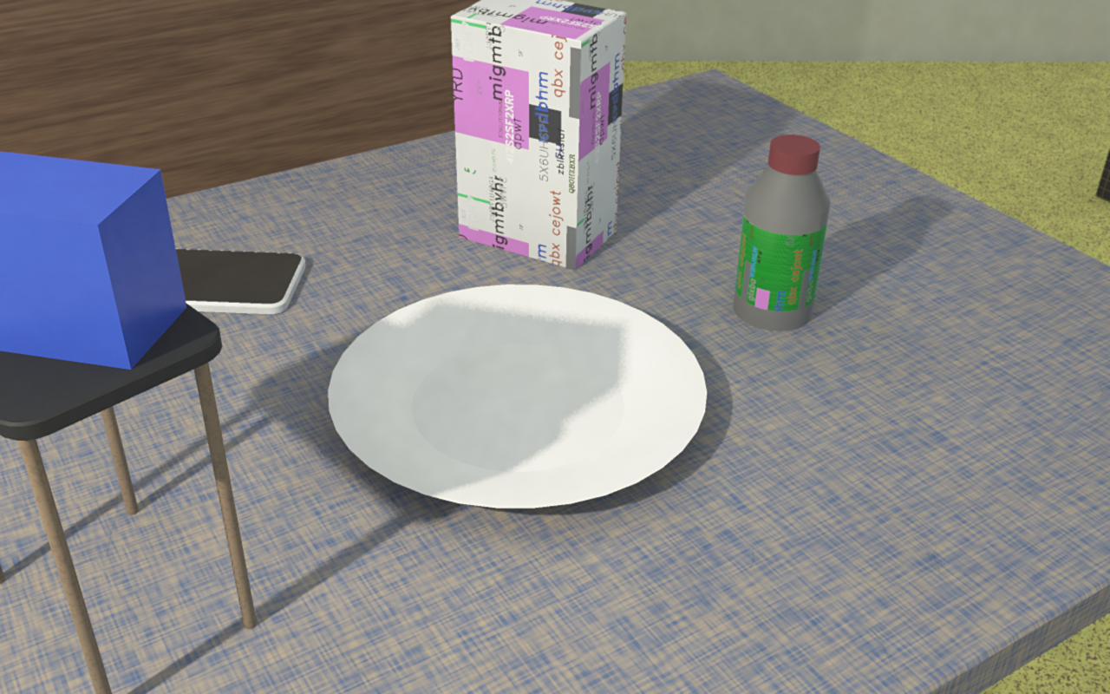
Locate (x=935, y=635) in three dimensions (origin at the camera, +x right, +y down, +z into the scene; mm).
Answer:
(177, 134, 547)

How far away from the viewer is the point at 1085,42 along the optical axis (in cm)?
364.4

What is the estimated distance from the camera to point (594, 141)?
0.787 meters

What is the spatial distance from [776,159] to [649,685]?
1.105 feet

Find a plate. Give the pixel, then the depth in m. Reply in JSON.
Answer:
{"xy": [517, 396], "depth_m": 0.691}

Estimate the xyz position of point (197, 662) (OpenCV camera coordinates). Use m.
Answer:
(-0.160, 0.141, 0.528)

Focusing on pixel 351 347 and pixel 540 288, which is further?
pixel 540 288

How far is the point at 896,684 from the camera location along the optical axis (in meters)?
0.523

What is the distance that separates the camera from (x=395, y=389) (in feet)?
2.257

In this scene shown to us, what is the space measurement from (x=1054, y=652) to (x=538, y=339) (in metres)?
1.282

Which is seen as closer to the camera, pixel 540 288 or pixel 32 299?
pixel 32 299

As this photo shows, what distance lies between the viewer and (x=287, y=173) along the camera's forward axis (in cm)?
94.1

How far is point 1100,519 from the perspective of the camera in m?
0.615

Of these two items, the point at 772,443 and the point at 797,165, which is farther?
the point at 797,165

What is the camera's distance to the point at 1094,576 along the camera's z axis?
58.0cm

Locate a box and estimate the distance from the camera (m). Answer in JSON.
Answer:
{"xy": [538, 126], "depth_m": 0.774}

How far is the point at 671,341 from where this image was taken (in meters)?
0.714

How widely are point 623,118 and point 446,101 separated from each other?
1.202ft

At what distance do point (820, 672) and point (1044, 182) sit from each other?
2738 mm
